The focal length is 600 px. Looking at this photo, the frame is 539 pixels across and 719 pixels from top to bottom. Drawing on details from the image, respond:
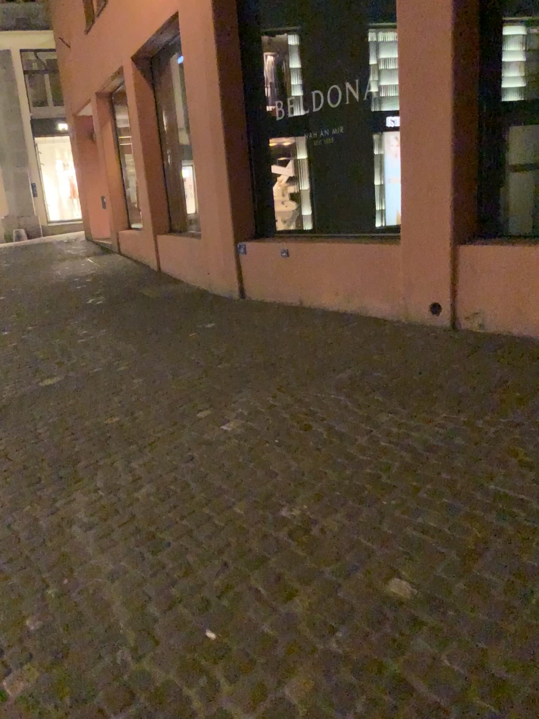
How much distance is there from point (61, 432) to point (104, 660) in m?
2.01

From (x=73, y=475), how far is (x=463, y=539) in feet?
6.29

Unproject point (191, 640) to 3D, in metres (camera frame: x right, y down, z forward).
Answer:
(-0.23, 0.88, 1.82)

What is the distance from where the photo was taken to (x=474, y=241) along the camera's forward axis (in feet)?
14.8

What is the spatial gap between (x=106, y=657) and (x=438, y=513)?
1.26 meters

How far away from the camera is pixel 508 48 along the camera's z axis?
4184 mm

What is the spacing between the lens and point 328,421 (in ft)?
10.5

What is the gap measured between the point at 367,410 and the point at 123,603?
67.8 inches

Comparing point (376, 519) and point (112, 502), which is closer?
point (376, 519)

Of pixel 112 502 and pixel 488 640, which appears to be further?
pixel 112 502

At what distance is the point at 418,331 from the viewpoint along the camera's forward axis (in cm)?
460

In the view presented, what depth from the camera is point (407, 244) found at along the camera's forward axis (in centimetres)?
490

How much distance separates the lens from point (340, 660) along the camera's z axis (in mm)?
1657

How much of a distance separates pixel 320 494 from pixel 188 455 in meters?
0.83

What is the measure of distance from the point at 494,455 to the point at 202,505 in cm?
129

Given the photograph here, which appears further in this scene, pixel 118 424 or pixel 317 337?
pixel 317 337

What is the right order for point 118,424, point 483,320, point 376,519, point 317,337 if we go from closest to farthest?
point 376,519 < point 118,424 < point 483,320 < point 317,337

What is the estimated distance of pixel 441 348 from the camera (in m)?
4.14

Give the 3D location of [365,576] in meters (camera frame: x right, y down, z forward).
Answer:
(0.32, 0.74, 1.99)

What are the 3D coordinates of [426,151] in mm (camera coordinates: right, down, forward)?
(1211, -1528, 4582)

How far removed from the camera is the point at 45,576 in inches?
88.3

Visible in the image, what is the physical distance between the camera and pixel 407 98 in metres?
4.57

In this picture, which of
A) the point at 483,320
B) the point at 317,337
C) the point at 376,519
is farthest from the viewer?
the point at 317,337
